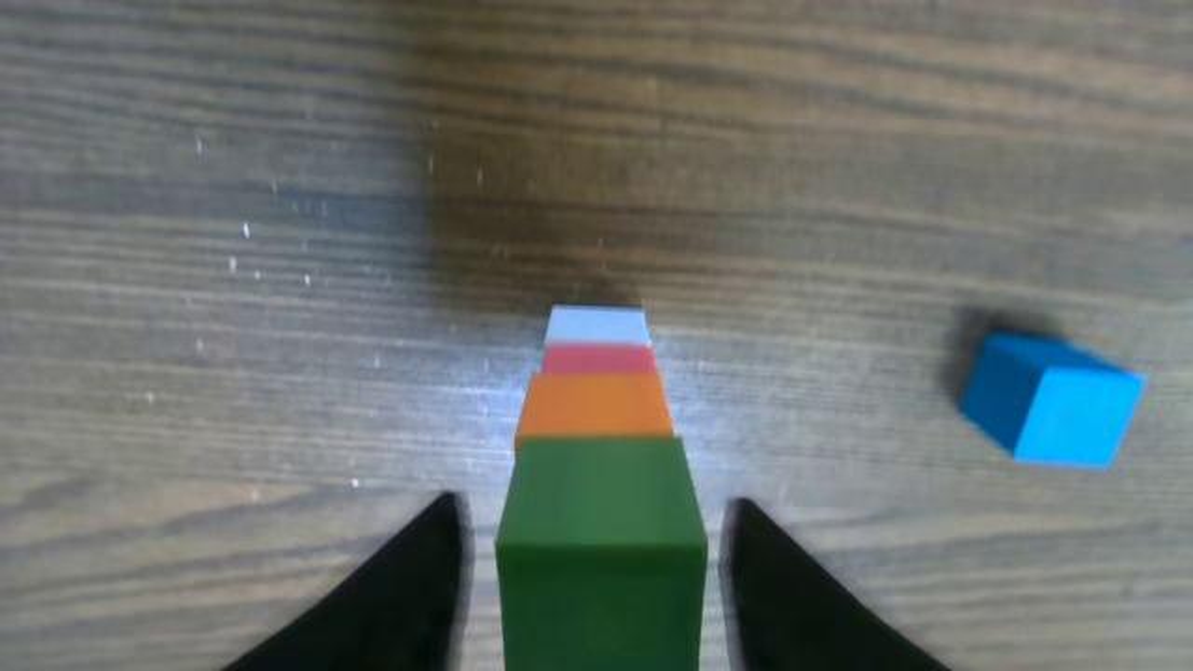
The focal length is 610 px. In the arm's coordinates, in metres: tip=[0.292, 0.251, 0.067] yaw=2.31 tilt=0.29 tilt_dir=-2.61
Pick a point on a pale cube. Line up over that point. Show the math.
Pale cube: at (597, 327)
Going straight down, the gripper lands at: (599, 522)
Error right in the image ~ 0.000 m
Error up in the image ~ 0.013 m
Image right, in the arm's axes = (cos(yaw), sin(yaw)) = (cos(2.31), sin(2.31)) = (-0.674, 0.739)
Image up, in the arm's axes = (-sin(yaw), cos(yaw)) = (-0.739, -0.674)
Move = error right * image right + error up * image up = 0.000 * (-0.674, 0.739) + 0.013 * (-0.739, -0.674) = (-0.010, -0.009) m
Target = tip + move = (0.292, 0.251) + (-0.010, -0.009) = (0.282, 0.242) m
Length of the move = sqrt((-0.010)**2 + (-0.009)**2) = 0.013 m
Lined up to begin with (within 0.02 m)? 0.013 < 0.02, so yes
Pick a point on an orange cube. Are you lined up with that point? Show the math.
Orange cube: at (595, 403)
Going straight down, the gripper lands at: (599, 522)
Error right in the image ~ -0.001 m
Error up in the image ~ 0.013 m
Image right, in the arm's axes = (cos(yaw), sin(yaw)) = (cos(2.31), sin(2.31)) = (-0.674, 0.739)
Image up, in the arm's axes = (-sin(yaw), cos(yaw)) = (-0.739, -0.674)
Move = error right * image right + error up * image up = -0.001 * (-0.674, 0.739) + 0.013 * (-0.739, -0.674) = (-0.009, -0.010) m
Target = tip + move = (0.292, 0.251) + (-0.009, -0.010) = (0.283, 0.241) m
Length of the move = sqrt((-0.009)**2 + (-0.010)**2) = 0.013 m
Lined up (within 0.02 m)? 0.013 < 0.02, so yes
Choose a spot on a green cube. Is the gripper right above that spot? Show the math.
Green cube: at (601, 541)
Going straight down, the gripper lands at: (599, 522)
Error right in the image ~ 0.002 m
Error up in the image ~ 0.011 m, ignoring height (the point only appears below the landing spot because of the viewpoint)
Image right, in the arm's axes = (cos(yaw), sin(yaw)) = (cos(2.31), sin(2.31)) = (-0.674, 0.739)
Image up, in the arm's axes = (-sin(yaw), cos(yaw)) = (-0.739, -0.674)
Move = error right * image right + error up * image up = 0.002 * (-0.674, 0.739) + 0.011 * (-0.739, -0.674) = (-0.009, -0.006) m
Target = tip + move = (0.292, 0.251) + (-0.009, -0.006) = (0.283, 0.245) m
Length of the move = sqrt((-0.009)**2 + (-0.006)**2) = 0.011 m
Lined up (within 0.02 m)? 0.011 < 0.02, so yes
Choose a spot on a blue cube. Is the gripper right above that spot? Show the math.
Blue cube: at (1050, 403)
Going straight down, the gripper lands at: (599, 522)
Error right in the image ~ 0.114 m
Error up in the image ~ -0.007 m, ignoring height (the point only appears above the landing spot because of the viewpoint)
Image right, in the arm's axes = (cos(yaw), sin(yaw)) = (cos(2.31), sin(2.31)) = (-0.674, 0.739)
Image up, in the arm's axes = (-sin(yaw), cos(yaw)) = (-0.739, -0.674)
Move = error right * image right + error up * image up = 0.114 * (-0.674, 0.739) + (-0.007) * (-0.739, -0.674) = (-0.072, 0.089) m
Target = tip + move = (0.292, 0.251) + (-0.072, 0.089) = (0.220, 0.340) m
Length of the move = sqrt((-0.072)**2 + 0.089**2) = 0.114 m
Lined up (within 0.02 m)? 0.114 >= 0.02, so no
